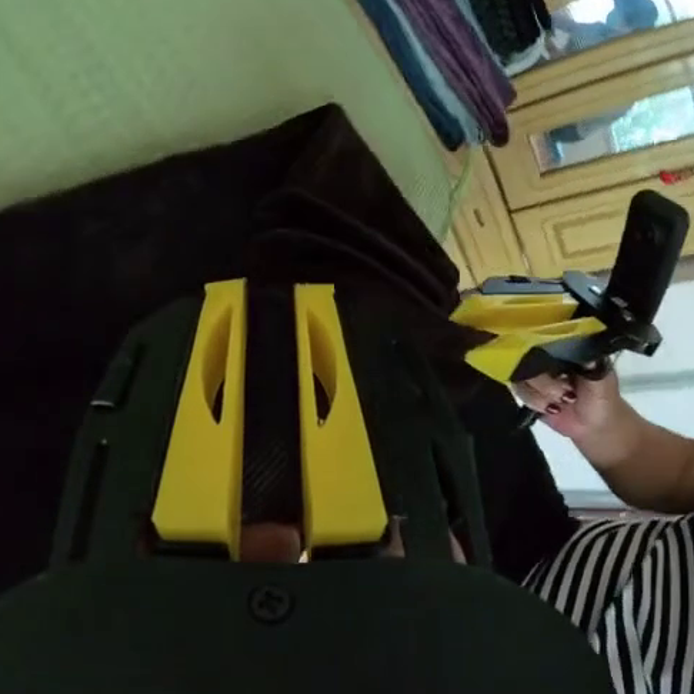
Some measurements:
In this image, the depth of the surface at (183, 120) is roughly 251mm.
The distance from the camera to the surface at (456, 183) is 665mm.
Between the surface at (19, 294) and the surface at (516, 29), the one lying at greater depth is the surface at (516, 29).
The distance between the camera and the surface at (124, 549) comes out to 56mm.
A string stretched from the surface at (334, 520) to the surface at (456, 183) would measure 703mm.
